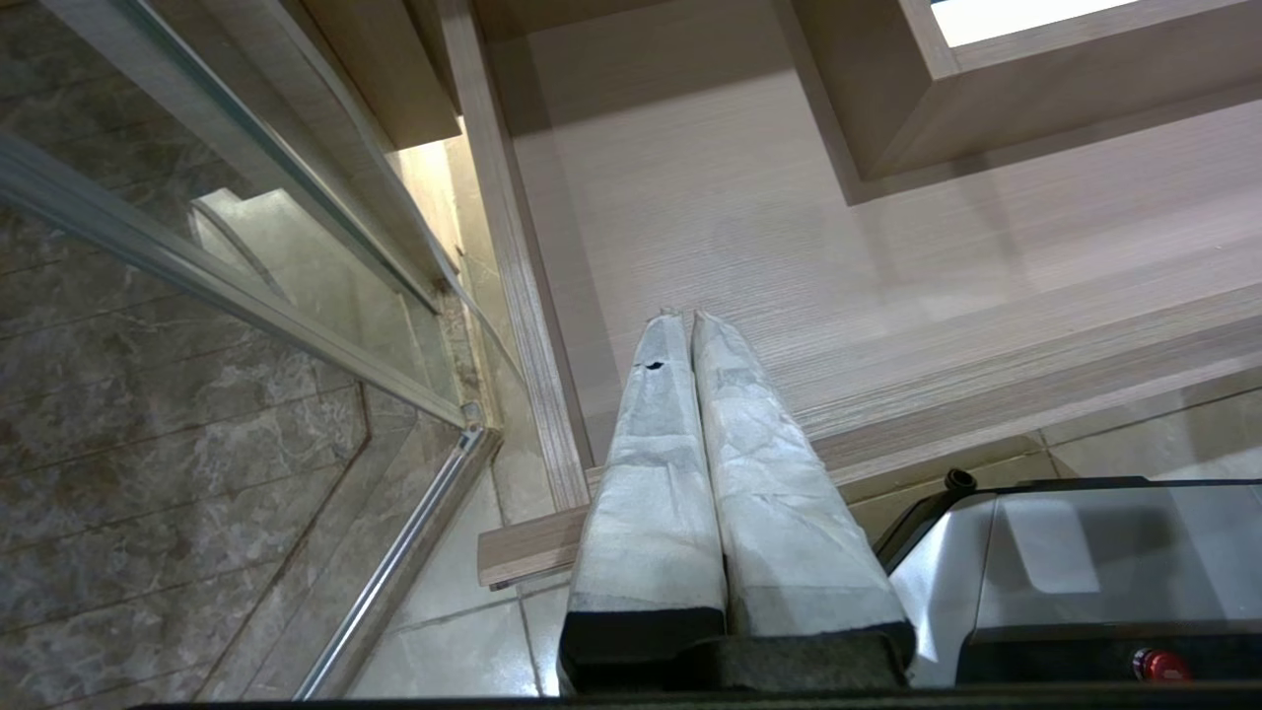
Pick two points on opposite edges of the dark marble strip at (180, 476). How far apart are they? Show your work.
Actual span ≈ 7.4 cm
Endpoints: (169, 435), (187, 503)
Apparent span = √((187 − 169)² + (503 − 435)²) = 70 px
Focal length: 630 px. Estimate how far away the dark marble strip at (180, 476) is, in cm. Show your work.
Depth = focal length × actual span / apparent span = 630 × 7.4 / 70 = 66.6 cm
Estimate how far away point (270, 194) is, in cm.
35.4
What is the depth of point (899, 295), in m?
0.440
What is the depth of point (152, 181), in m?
0.242
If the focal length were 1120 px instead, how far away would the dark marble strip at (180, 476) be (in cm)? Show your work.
Depth = focal length × actual span / apparent span = 1120 × 7.4 / 70 = 118.4 cm
